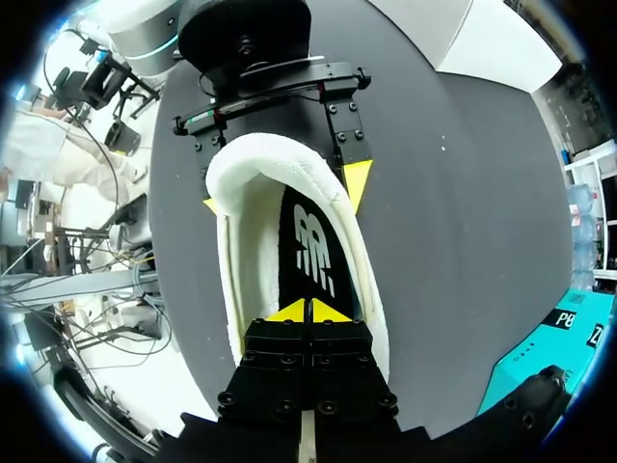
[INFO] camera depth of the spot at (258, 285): 11.6 cm
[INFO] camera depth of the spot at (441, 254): 16.3 cm
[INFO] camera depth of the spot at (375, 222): 17.1 cm
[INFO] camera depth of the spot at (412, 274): 16.5 cm
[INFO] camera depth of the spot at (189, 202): 19.2 cm
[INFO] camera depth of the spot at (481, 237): 15.8 cm
